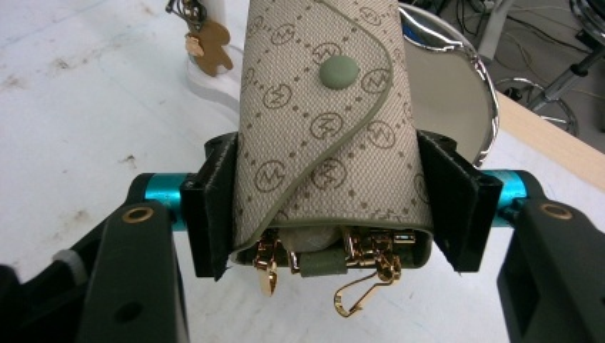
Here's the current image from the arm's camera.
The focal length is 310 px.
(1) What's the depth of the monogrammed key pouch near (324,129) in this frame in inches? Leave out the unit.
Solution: 3.5
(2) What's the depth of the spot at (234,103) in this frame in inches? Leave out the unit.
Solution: 10.3
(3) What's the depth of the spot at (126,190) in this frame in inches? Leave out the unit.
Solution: 8.7
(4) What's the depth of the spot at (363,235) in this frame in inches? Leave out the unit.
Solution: 3.5
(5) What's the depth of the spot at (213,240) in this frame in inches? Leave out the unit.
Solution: 3.1
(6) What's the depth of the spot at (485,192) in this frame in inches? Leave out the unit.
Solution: 2.9
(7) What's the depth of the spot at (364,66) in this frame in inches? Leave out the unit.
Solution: 3.8
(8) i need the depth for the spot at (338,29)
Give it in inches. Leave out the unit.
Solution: 4.0
